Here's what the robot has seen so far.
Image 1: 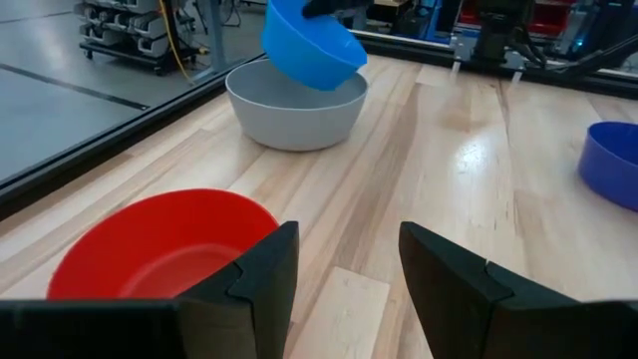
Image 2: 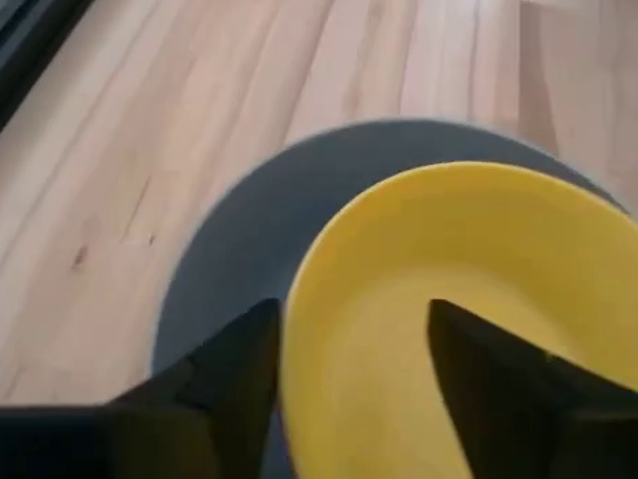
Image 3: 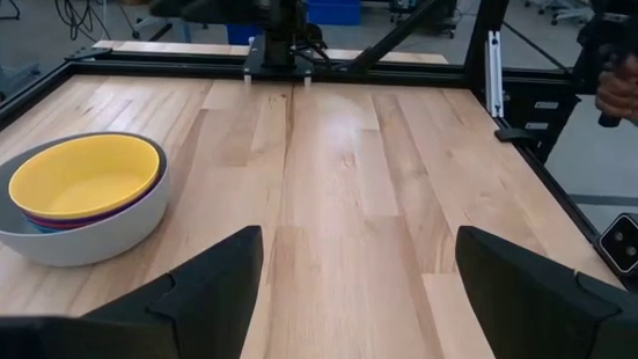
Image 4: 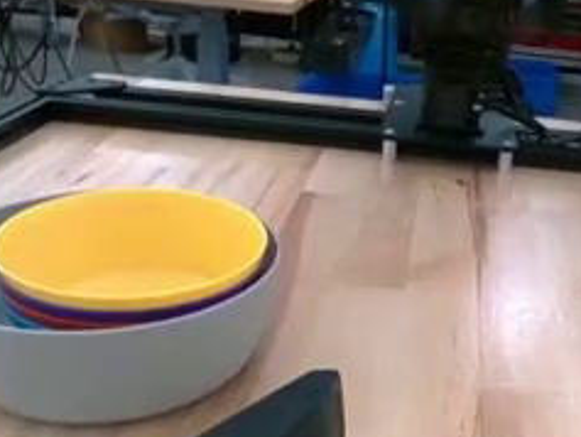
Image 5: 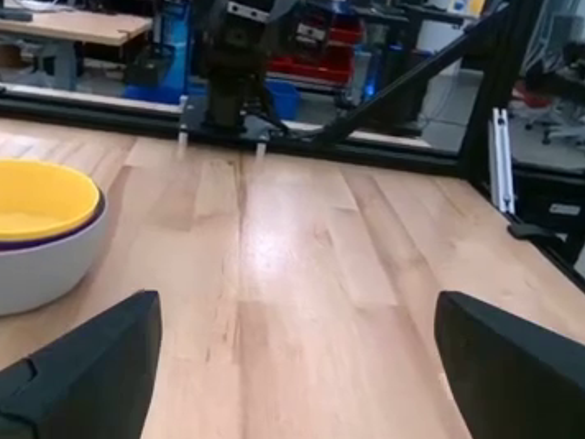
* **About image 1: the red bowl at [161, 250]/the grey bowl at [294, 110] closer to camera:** the red bowl
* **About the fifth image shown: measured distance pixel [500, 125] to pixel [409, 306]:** 45 cm
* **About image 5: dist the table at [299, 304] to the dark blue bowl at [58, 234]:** 20 cm
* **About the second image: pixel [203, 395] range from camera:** 6 cm
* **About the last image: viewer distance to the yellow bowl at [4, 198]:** 42 cm
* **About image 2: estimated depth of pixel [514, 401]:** 7 cm
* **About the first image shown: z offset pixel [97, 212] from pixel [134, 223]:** 7 cm
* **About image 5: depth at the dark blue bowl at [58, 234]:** 35 cm
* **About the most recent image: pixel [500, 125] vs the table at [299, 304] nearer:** the table at [299, 304]
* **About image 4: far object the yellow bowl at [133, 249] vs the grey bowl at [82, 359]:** the yellow bowl
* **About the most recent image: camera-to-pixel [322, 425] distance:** 33 cm
